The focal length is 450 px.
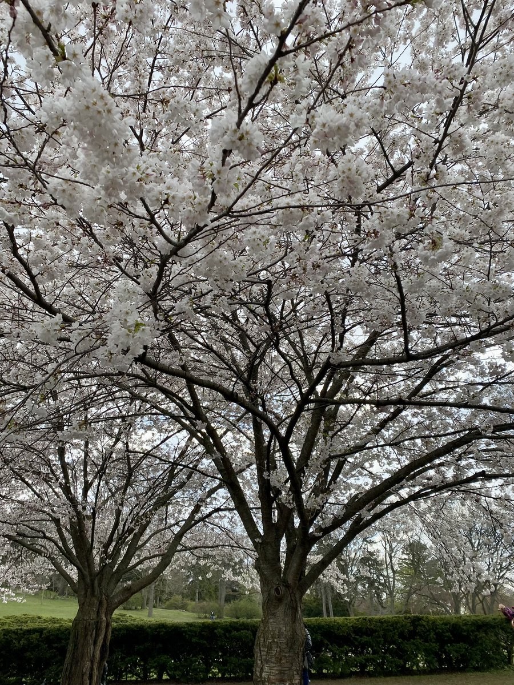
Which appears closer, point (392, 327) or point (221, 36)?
point (221, 36)

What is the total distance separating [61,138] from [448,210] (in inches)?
119

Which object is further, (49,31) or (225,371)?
(225,371)

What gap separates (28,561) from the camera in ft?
33.7

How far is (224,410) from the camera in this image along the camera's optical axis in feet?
18.9

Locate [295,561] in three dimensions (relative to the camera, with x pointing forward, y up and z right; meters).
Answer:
(4.81, -2.36, 0.41)

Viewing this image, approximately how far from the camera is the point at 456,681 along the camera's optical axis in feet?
30.0

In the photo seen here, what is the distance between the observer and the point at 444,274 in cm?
367

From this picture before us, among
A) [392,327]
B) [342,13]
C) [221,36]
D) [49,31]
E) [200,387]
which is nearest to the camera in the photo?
[49,31]

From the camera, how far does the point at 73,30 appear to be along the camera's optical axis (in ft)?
11.6

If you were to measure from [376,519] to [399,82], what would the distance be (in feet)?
13.4

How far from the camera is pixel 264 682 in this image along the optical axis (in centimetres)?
441

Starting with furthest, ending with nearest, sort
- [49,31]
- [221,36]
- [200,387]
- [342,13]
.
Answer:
[200,387], [221,36], [342,13], [49,31]

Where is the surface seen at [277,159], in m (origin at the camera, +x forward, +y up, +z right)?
(3.37, 1.38, 0.15)

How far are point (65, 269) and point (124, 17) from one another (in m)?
1.82

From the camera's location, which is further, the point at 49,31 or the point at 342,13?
the point at 342,13

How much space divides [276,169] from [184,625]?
9703 millimetres

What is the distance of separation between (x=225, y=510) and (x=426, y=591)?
18.3m

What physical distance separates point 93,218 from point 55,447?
5.32 meters

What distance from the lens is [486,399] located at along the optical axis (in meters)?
4.96

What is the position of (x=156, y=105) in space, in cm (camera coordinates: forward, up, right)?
(328, 174, -74)

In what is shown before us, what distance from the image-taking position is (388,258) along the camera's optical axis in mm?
3018

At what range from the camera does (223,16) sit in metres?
1.71
